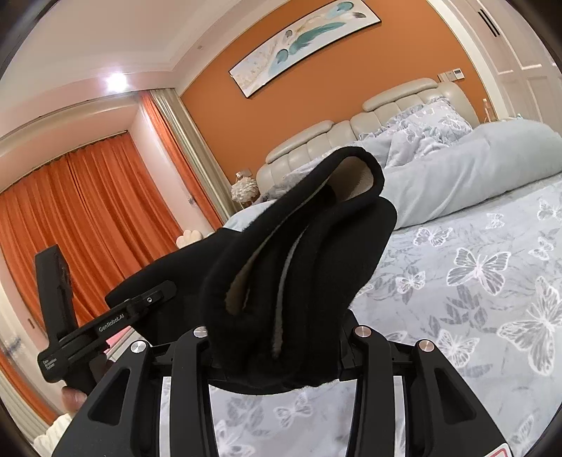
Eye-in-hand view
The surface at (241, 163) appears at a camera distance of 2.14 metres.
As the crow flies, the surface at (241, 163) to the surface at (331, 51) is 1.41 metres.
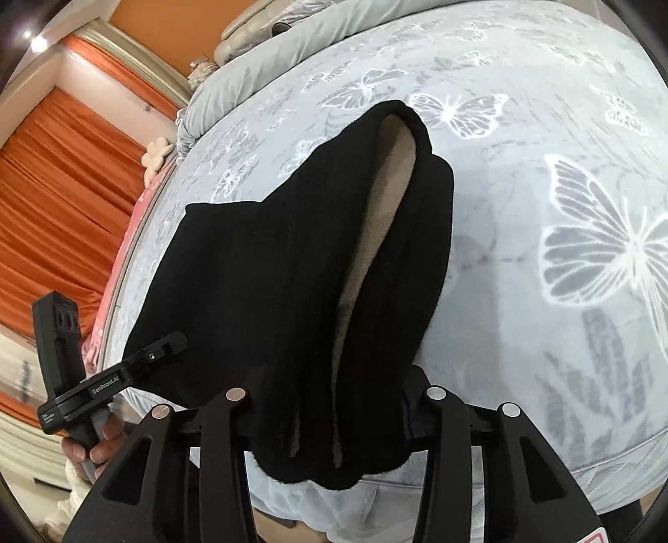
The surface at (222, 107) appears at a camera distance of 0.86 metres.
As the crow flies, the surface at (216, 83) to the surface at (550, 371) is 1.36 metres.
